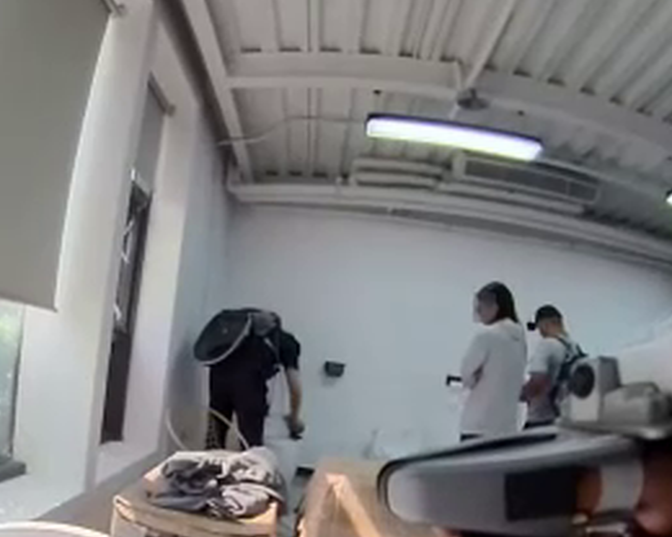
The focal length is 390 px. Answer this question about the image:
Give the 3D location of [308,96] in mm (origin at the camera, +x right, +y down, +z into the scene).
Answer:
(-133, -1184, 2757)

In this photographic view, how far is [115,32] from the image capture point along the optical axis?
1.469 m

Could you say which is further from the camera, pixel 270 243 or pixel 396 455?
pixel 270 243

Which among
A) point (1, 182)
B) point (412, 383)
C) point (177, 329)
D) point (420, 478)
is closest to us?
point (420, 478)

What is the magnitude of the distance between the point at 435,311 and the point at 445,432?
1.042 metres

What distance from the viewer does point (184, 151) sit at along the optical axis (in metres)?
2.232

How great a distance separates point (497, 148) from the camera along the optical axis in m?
2.671

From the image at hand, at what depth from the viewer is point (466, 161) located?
3.150 meters

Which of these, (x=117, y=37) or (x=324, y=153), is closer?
(x=117, y=37)

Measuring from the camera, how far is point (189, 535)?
0.805 m

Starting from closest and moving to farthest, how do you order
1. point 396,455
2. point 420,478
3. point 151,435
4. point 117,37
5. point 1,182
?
point 420,478
point 1,182
point 117,37
point 151,435
point 396,455

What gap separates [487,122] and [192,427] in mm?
2965

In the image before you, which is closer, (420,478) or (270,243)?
(420,478)

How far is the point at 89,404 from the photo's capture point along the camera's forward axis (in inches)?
43.17

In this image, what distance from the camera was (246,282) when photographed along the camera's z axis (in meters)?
3.455

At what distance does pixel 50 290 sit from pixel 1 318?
23.1 cm

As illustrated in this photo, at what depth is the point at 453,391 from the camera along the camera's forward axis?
344.0 centimetres

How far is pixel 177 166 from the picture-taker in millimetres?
2200

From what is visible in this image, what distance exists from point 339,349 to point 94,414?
2480 mm

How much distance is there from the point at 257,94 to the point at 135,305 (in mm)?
1683

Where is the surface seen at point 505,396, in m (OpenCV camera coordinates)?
(0.895, 0.604, 2.020)

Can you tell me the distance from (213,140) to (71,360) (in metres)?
2.011

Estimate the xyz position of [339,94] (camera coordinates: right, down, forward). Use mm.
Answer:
(73, -1174, 2739)
